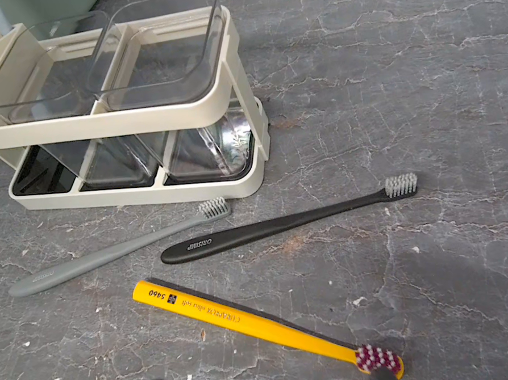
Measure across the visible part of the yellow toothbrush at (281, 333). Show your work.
True span ≈ 17.9 cm
Edges: (133, 290), (404, 369)
Apparent span = √((404 − 133)² + (369 − 290)²) = 282 px
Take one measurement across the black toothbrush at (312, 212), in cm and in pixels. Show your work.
True span ≈ 18.5 cm
Edges: (161, 257), (416, 182)
Apparent span = √((416 − 161)² + (257 − 182)²) = 266 px
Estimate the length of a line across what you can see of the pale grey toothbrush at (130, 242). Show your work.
True span ≈ 18.7 cm
Edges: (9, 293), (227, 203)
Apparent span = √((227 − 9)² + (293 − 203)²) = 236 px
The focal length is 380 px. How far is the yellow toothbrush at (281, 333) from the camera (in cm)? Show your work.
Depth = focal length × true span ÷ apparent span = 380 × 17.9 ÷ 282 = 24.1 cm
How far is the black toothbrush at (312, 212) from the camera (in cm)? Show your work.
Depth = focal length × true span ÷ apparent span = 380 × 18.5 ÷ 266 = 26.4 cm
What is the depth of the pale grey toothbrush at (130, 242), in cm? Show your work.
Depth = focal length × true span ÷ apparent span = 380 × 18.7 ÷ 236 = 30.1 cm
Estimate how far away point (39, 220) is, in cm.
33.6
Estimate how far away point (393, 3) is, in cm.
35.6
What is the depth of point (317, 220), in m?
0.268
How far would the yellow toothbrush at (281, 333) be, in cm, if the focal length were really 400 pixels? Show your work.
Depth = focal length × true span ÷ apparent span = 400 × 17.9 ÷ 282 = 25.4 cm
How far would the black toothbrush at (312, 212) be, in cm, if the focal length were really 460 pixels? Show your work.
Depth = focal length × true span ÷ apparent span = 460 × 18.5 ÷ 266 = 32.0 cm
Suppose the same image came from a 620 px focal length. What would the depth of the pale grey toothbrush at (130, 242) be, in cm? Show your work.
Depth = focal length × true span ÷ apparent span = 620 × 18.7 ÷ 236 = 49.1 cm
